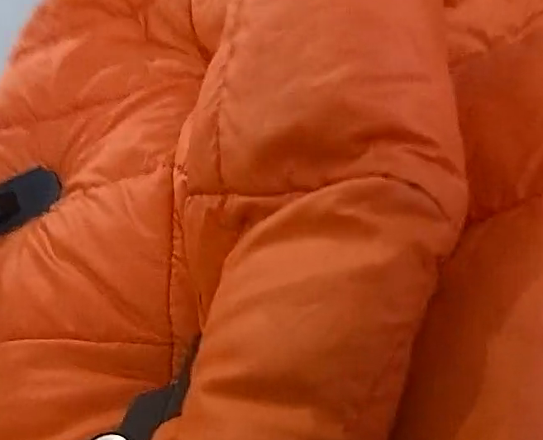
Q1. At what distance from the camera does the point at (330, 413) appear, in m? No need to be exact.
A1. 0.06 m.

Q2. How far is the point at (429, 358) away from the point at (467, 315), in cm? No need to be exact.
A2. 1 cm.

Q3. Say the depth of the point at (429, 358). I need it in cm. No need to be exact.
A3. 7 cm.

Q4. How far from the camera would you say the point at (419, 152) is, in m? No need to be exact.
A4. 0.07 m.

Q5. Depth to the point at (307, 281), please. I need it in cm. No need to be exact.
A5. 7 cm.

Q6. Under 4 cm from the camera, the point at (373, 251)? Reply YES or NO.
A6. NO.

